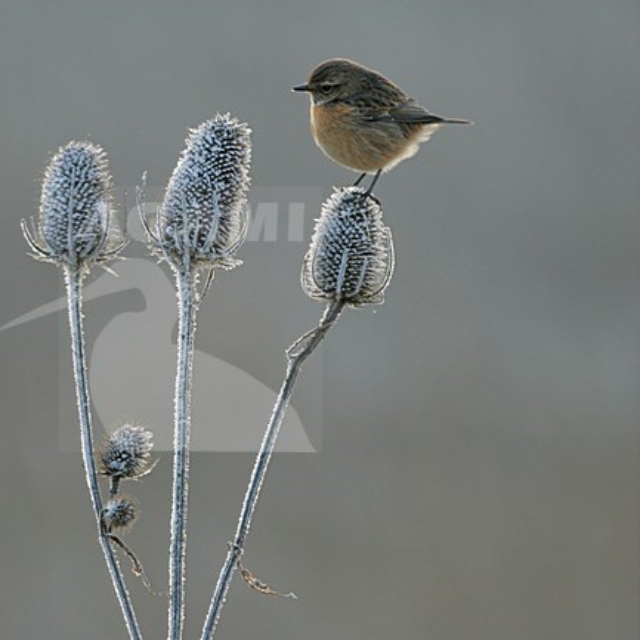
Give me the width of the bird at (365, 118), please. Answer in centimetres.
Around 6.8 centimetres, I'd say.

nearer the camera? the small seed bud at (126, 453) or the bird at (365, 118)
The small seed bud, by the look of it.

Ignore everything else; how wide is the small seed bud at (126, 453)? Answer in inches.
1.2 inches or so.

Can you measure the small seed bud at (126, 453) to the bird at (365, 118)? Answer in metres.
roughly 0.328 metres

